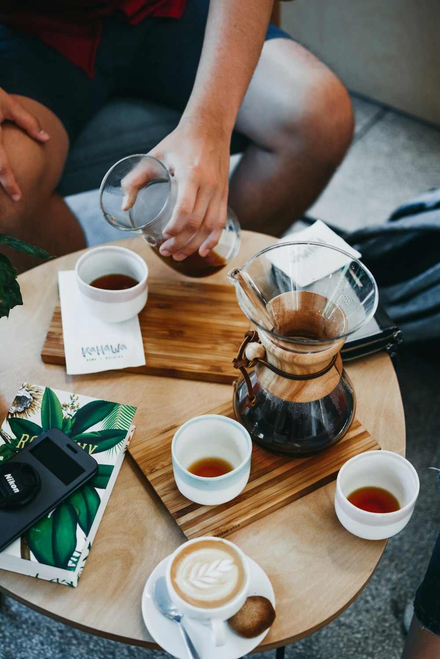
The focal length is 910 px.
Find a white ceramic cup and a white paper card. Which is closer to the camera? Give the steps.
White ceramic cup: pixel (207, 584), depth ≈ 77.3 cm
White paper card: pixel (95, 334), depth ≈ 103.5 cm
Comparison: 77.3 < 103.5
Closer to the camera: white ceramic cup
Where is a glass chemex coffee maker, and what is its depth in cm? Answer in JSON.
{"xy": [298, 345], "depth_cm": 81.8}
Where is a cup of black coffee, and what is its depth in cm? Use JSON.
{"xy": [112, 283], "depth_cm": 105.6}
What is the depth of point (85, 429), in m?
0.928
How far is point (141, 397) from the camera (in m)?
0.993
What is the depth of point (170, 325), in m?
1.062
